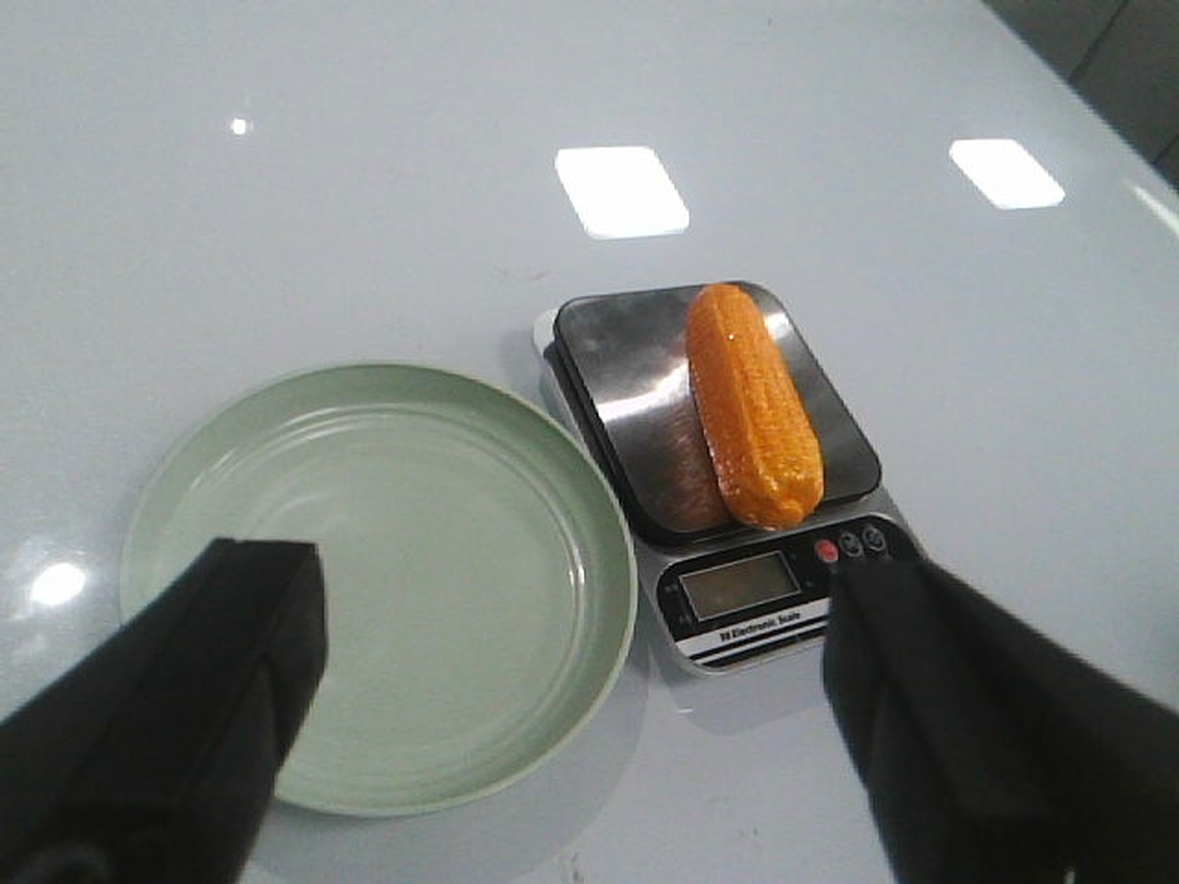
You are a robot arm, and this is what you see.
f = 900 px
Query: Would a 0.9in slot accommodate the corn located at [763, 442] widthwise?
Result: No.
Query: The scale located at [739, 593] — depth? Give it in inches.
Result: 15.5in.
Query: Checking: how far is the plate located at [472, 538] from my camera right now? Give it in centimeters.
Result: 39.3cm.
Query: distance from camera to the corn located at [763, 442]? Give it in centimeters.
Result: 38.1cm.
